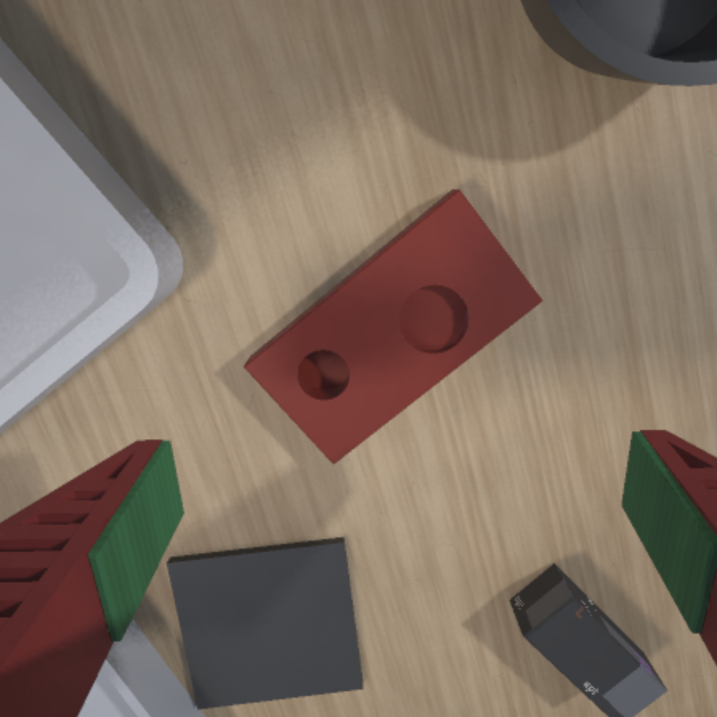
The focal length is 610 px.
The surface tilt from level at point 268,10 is 0°.
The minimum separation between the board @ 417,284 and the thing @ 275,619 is 3 cm.
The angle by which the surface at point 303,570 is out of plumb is 90°.
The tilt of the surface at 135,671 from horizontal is 90°.
